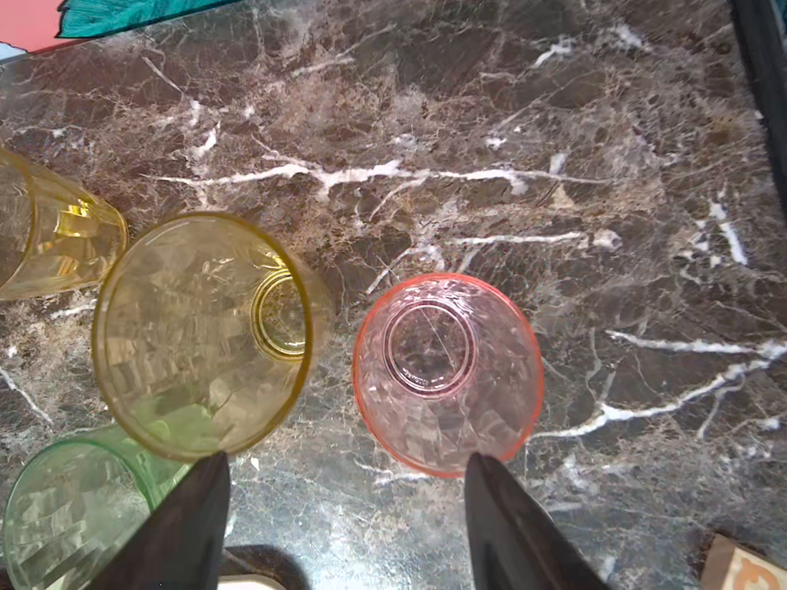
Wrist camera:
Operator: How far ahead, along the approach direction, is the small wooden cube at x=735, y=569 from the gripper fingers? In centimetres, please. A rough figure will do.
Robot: 6 cm
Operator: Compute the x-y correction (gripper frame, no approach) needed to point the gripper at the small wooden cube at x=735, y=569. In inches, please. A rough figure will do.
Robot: 9 in right; 6 in down
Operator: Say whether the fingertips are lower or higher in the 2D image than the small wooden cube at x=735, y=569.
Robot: higher
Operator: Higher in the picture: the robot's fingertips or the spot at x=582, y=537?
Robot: the robot's fingertips
